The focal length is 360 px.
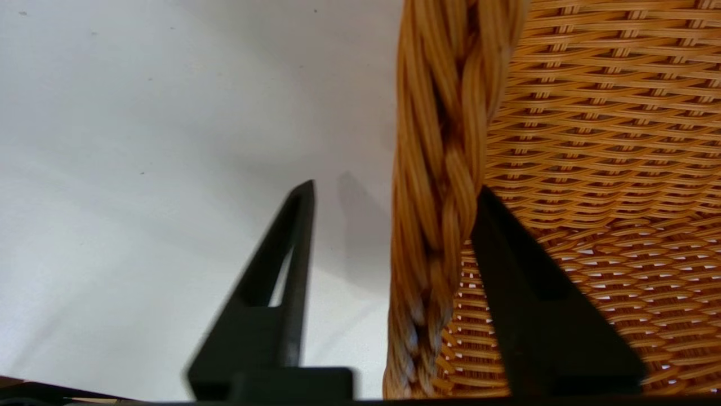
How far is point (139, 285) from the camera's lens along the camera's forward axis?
0.188 m

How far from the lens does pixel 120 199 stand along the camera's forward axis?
0.514ft

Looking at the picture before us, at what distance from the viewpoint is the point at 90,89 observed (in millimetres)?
129

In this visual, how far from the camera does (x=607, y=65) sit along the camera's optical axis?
0.146 m

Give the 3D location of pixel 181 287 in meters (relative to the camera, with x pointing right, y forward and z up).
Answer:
(-0.099, 0.193, -0.043)

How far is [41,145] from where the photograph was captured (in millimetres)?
139

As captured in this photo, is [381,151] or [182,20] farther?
[381,151]

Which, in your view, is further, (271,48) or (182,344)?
(182,344)

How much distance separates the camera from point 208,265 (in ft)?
0.610

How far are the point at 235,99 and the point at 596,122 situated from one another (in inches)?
6.03

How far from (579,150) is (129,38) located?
7.34 inches

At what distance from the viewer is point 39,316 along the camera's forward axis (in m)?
0.192

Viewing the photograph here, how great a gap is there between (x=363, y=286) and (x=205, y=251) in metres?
0.088

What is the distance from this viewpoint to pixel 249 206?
6.61 inches

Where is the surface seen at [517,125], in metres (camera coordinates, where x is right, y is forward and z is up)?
(0.067, 0.159, 0.036)

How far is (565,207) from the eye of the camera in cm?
18.4

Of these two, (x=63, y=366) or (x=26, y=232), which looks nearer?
(x=26, y=232)

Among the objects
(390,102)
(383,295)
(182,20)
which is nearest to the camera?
(182,20)

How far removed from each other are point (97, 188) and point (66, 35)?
2.42 inches

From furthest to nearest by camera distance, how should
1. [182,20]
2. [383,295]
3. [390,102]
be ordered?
[383,295] > [390,102] > [182,20]

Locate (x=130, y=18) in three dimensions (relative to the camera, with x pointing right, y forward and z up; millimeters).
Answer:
(-77, 117, 62)

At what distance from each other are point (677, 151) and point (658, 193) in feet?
0.075

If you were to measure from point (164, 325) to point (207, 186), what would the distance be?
0.104 metres
